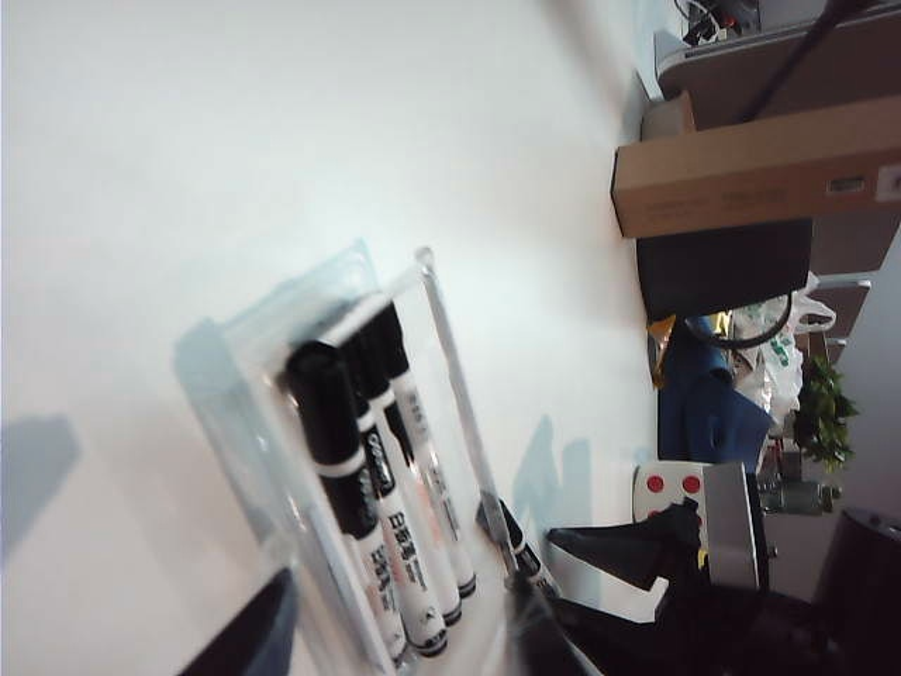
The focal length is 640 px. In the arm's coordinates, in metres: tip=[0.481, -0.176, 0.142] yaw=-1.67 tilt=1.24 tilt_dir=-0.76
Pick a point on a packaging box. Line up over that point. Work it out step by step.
Packaging box: at (255, 424)
Where the gripper would land: (25, 575)
Gap right in the picture ≈ 0.057 m
Gap up in the picture ≈ 0.044 m
Picture right, in the arm's axes = (cos(yaw), sin(yaw)) = (cos(-1.67), sin(-1.67)) = (-0.099, -0.995)
Picture up, in the arm's axes = (-sin(yaw), cos(yaw)) = (0.995, -0.099)
Move = gap right × picture right + gap up × picture up = 0.057 × (-0.099, -0.995) + 0.044 × (0.995, -0.099) = (0.038, -0.061) m
Goal = tip + move = (0.481, -0.176) + (0.038, -0.061) = (0.519, -0.237) m
Distance to move = √(0.038² + (-0.061)²) = 0.072 m
Lined up to begin with (within 0.02 m)? 0.072 ≥ 0.02, so no
